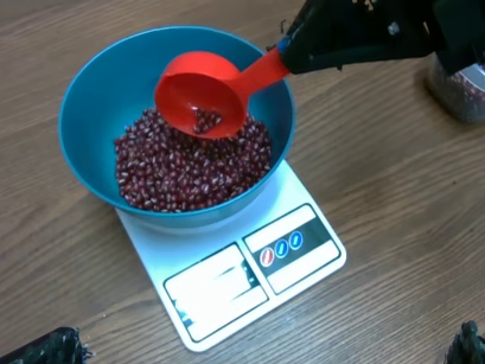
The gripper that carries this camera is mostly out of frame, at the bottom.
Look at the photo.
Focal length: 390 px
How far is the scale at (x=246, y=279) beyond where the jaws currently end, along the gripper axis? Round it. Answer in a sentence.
To be level with the scale at (x=246, y=279), the gripper must still advance 7 inches.
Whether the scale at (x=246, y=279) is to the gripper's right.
no
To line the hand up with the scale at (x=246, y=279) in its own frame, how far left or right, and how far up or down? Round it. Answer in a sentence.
In gripper coordinates, pointing the fingers straight at the scale at (x=246, y=279) calls for a shift of 1 inch left and 4 inches down.
